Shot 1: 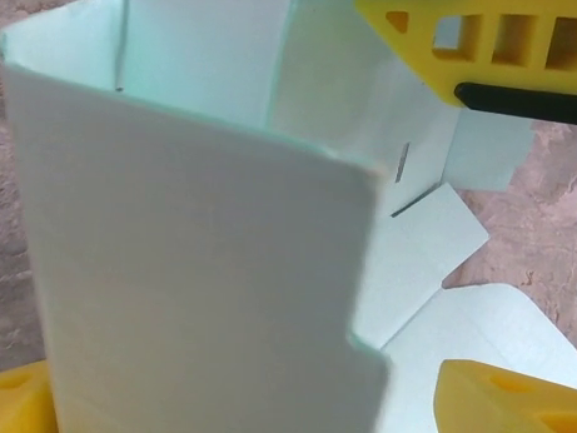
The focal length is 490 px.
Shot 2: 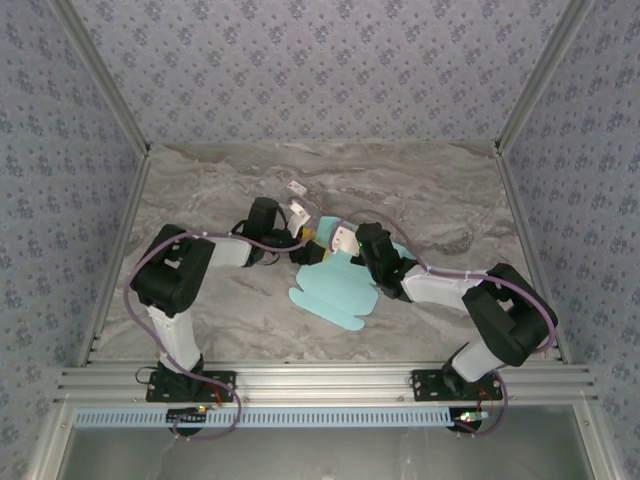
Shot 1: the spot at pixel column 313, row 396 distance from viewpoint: 5.9 cm.
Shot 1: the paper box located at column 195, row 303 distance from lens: 5.8 cm.
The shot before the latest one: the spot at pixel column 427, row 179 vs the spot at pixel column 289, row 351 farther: The spot at pixel column 427, row 179.
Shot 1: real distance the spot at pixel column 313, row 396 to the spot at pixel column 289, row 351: 0.6 cm.
